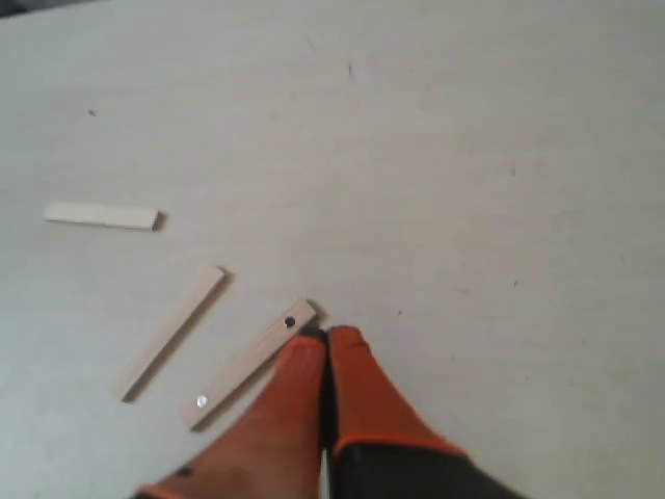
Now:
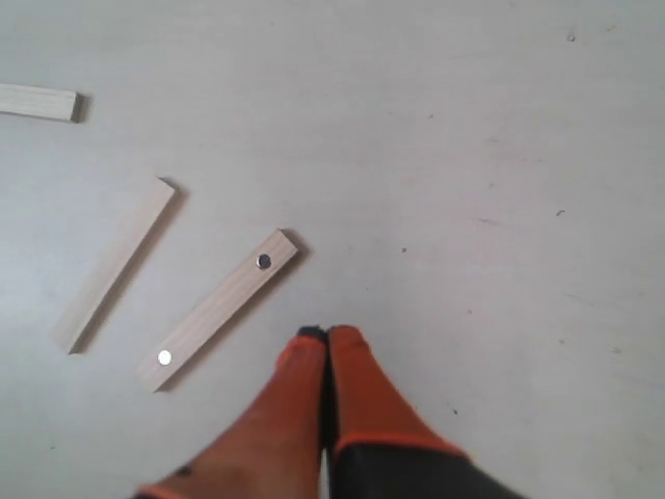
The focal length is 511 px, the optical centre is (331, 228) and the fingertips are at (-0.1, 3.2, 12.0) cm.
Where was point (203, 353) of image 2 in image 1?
[233, 399]
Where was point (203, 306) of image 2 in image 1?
[238, 358]
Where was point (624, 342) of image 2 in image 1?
[577, 376]
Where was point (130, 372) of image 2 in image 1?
[171, 416]
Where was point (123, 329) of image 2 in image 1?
[169, 380]
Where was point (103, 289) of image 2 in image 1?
[158, 348]
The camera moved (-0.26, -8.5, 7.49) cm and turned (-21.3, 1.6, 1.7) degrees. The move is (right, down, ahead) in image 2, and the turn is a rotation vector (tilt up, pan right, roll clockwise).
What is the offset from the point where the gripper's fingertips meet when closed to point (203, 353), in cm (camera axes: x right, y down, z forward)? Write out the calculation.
In image 1: (233, 399)
Lens distortion: small
Without the rotation = (233, 399) rotated by (21.3, -1.6, -1.7) degrees = (226, 206)
Parallax in y = 206 - 353 = -147 px
Pixels from centre = 206 - 228 = -22 px
Depth = (focal length × move down - pixels from centre × move ahead) / parallax = (511 × (-8.5) - (-22) × 7.49) / (-147) = (-4343.5 - (-164.78)) / (-147) = -4178.72 / (-147) = 28.4 cm
Right of the camera = (x - centre x) × depth / focal length = (203 - 331) × 28.4 / 511 = -7.1 cm
Down from the camera = (y - centre y) × depth / focal length = (353 - 228) × 28.4 / 511 = 6.9 cm
Offset = (right, down, depth) - fingertips = (-7.1, 6.9, 28.4) - (-0.1, 3.2, 12.0) = (-7.0, 3.7, 16.4) cm
Is that point where the fingertips would close? no
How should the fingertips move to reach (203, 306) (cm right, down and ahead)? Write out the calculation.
In image 1: (238, 358)
Lens distortion: small
Without the rotation = (238, 358) rotated by (21.3, -1.6, -1.7) degrees = (227, 168)
Parallax in y = 168 - 306 = -138 px
Pixels from centre = 168 - 228 = -60 px
Depth = (focal length × move down - pixels from centre × move ahead) / parallax = (511 × (-8.5) - (-60) × 7.49) / (-138) = (-4343.5 - (-449.4)) / (-138) = -3894.1 / (-138) = 28.2 cm
Right of the camera = (x - centre x) × depth / focal length = (203 - 331) × 28.2 / 511 = -7.1 cm
Down from the camera = (y - centre y) × depth / focal length = (306 - 228) × 28.2 / 511 = 4.3 cm
Offset = (right, down, depth) - fingertips = (-7.1, 4.3, 28.2) - (-0.1, 3.2, 12.0) = (-7.0, 1.1, 16.2) cm
Is that point where the fingertips would close? no
